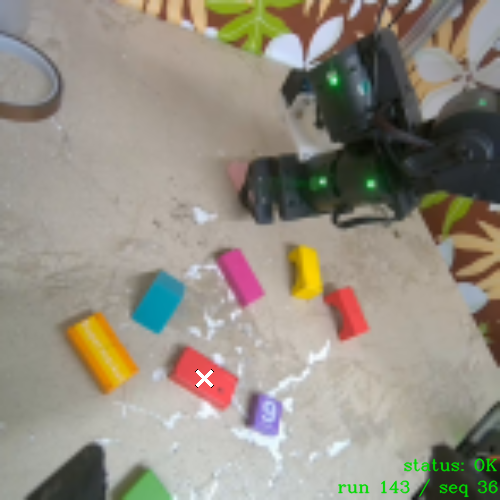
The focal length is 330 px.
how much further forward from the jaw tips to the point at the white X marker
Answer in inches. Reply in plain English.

6.7 inches ahead.

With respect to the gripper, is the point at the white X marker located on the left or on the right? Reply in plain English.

Left for the point at the white X marker.

